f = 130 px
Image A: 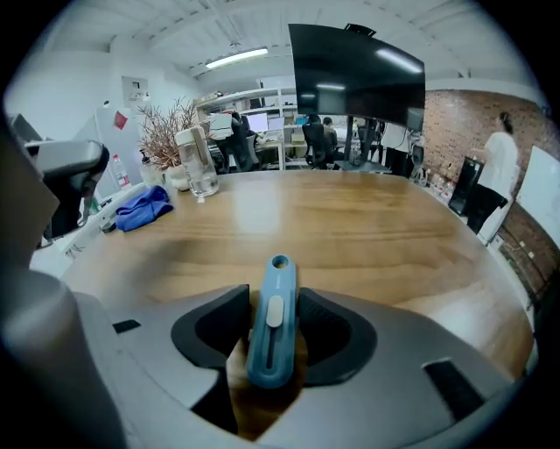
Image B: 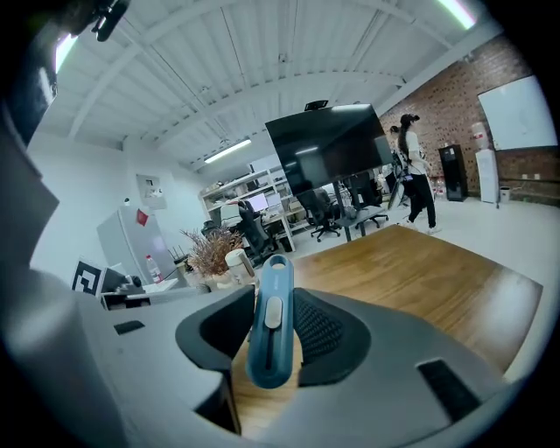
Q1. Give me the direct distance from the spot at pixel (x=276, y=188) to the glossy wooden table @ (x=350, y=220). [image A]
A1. 6.9 inches

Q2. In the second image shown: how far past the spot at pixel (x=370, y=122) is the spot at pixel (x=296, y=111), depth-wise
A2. 59.1 inches

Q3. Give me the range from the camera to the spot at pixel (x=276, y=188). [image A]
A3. 11.7 inches

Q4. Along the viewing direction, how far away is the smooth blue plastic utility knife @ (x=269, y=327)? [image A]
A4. 3.1 inches

